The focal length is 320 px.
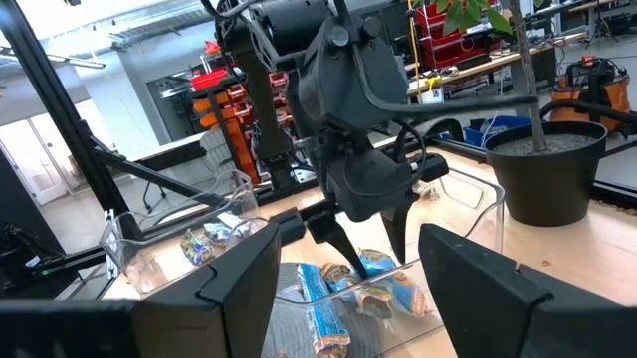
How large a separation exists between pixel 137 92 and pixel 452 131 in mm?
5165

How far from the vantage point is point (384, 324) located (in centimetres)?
30.4

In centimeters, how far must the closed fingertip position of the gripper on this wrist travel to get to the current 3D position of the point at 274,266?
3.0

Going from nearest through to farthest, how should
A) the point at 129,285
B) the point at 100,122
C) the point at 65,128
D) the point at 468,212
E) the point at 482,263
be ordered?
the point at 482,263 → the point at 468,212 → the point at 129,285 → the point at 65,128 → the point at 100,122

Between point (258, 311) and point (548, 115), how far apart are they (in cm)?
311.9

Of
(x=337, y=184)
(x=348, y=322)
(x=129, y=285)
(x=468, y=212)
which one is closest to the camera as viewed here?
(x=337, y=184)

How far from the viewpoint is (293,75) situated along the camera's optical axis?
0.292m

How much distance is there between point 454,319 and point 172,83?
18.014 ft

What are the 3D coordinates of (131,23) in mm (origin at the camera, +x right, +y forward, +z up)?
(-2676, 4525, 2242)

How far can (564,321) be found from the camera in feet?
0.168

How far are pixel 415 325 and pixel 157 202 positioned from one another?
5163 mm

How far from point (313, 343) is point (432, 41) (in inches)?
204.90

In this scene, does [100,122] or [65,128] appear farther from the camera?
[100,122]

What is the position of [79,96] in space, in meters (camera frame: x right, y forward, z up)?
(-3.436, 4.534, 1.196)

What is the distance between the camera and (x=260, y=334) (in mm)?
81

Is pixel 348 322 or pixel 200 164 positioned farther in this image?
pixel 200 164

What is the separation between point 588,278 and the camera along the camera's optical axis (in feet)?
0.941

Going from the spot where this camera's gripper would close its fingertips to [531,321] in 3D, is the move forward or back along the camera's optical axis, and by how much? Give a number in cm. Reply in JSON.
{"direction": "back", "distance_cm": 5.1}

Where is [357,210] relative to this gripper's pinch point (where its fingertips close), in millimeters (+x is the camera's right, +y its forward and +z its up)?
(20, 148, -5)

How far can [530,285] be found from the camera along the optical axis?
6.3 centimetres

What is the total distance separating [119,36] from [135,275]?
522.3 centimetres

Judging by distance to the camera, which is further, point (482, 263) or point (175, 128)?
point (175, 128)

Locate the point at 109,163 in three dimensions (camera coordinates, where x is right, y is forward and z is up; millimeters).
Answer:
(-443, 672, 36)

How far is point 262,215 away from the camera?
27.35 inches

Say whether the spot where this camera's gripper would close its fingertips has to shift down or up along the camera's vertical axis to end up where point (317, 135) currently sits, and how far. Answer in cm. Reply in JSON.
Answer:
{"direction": "up", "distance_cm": 5.9}

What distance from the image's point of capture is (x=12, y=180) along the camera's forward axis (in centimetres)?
252.3

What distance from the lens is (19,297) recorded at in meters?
0.718
